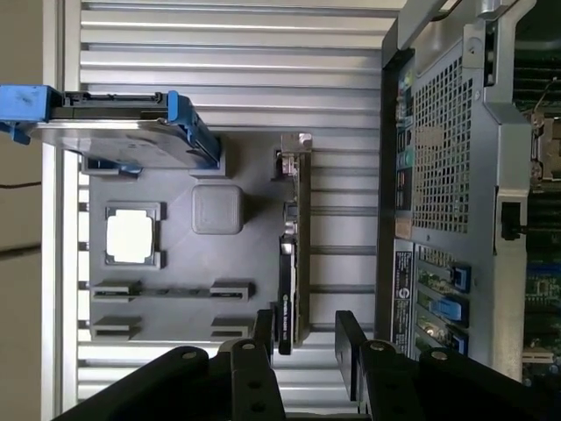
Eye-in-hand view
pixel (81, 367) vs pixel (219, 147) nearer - Pixel (219, 147).
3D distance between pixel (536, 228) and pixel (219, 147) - 12.0 in.
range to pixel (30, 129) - 7.8 in.
